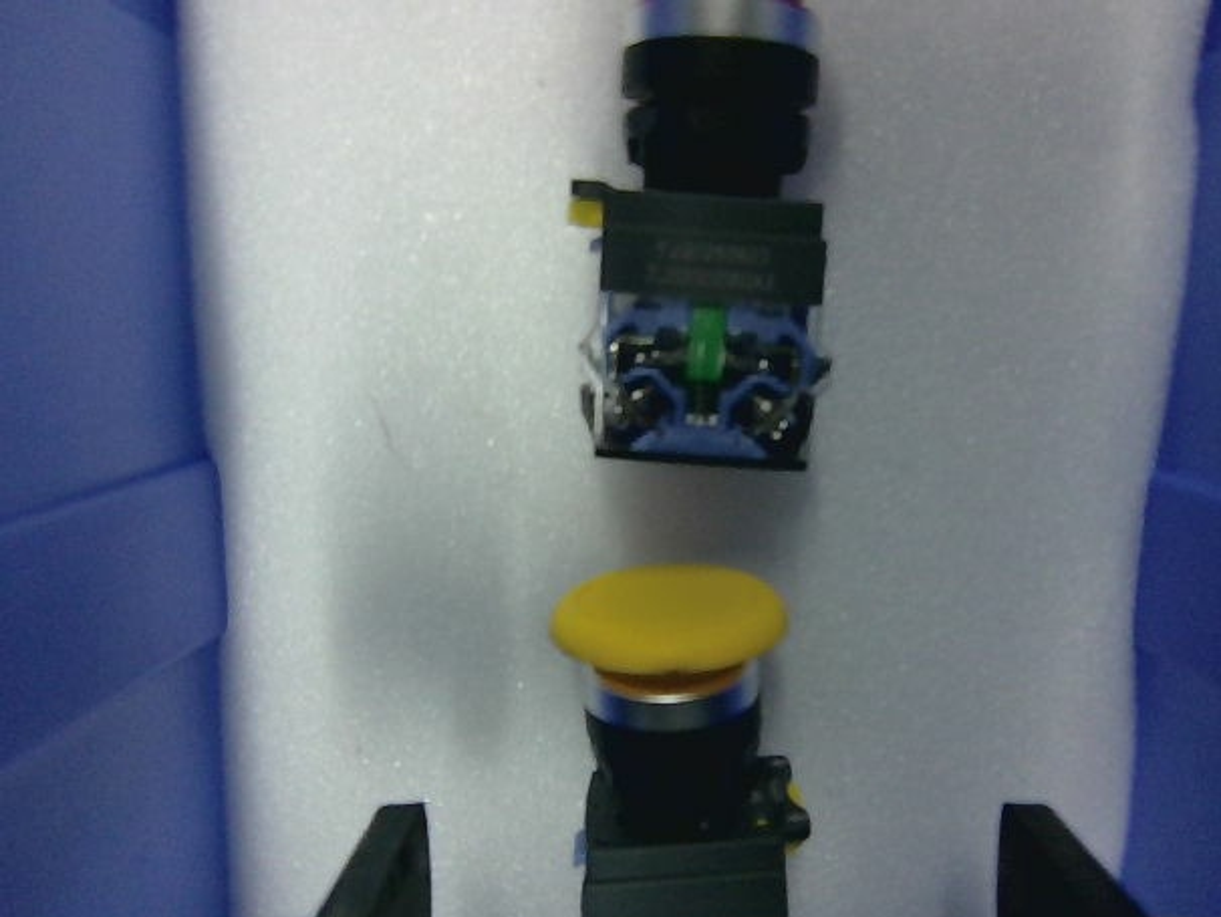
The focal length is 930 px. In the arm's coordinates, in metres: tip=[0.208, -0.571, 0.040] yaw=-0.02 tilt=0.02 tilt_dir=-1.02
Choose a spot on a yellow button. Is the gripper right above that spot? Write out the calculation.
Yellow button: pixel (665, 619)
Spot straight below the gripper: (722, 822)
Error right in the picture ≈ -0.010 m
Error up in the picture ≈ 0.037 m
Picture right, in the arm's axes = (cos(yaw), sin(yaw)) = (cos(-0.02), sin(-0.02)) = (1.000, -0.020)
Picture up, in the arm's axes = (-sin(yaw), cos(yaw)) = (0.020, 1.000)
Move = error right * picture right + error up * picture up = -0.010 * (1.000, -0.020) + 0.037 * (0.020, 1.000) = (-0.009, 0.037) m
Target = tip + move = (0.208, -0.571) + (-0.009, 0.037) = (0.199, -0.534) m
Length of the move = sqrt((-0.009)^2 + 0.037^2) = 0.038 m
Lined up (within 0.02 m)? 0.038 >= 0.02, so no
